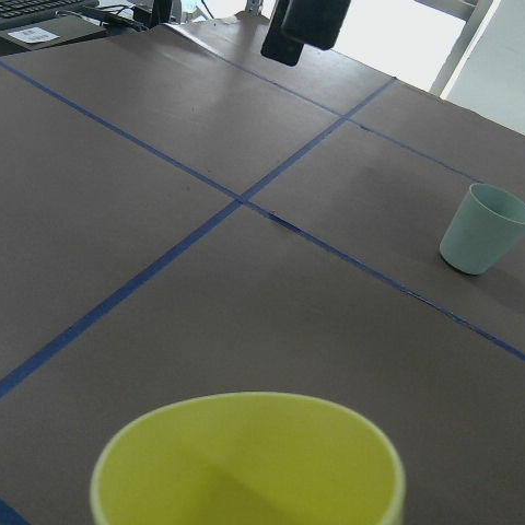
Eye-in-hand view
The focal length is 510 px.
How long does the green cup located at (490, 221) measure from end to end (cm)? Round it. Estimated 10 centimeters.
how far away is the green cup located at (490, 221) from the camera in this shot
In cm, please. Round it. About 54 centimeters.
